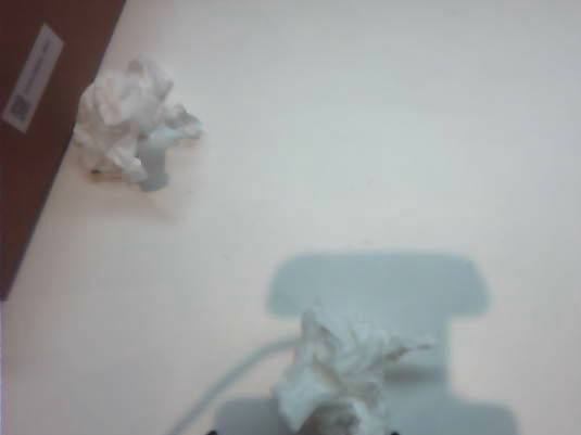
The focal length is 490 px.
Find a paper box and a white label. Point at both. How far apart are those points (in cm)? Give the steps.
Paper box: pixel (43, 130), depth ≈ 20.4 cm
White label: pixel (33, 79), depth ≈ 19.2 cm
Difference across the image ≈ 1.7 cm
Depth difference = 20.4 - 19.2 = 1.2 cm
Total distance = √(difference across the image² + depth difference²) = √(1.7² + 1.2²) = 2.1 cm
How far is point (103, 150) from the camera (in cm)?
19.6
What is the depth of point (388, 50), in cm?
21.9
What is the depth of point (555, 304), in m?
0.19
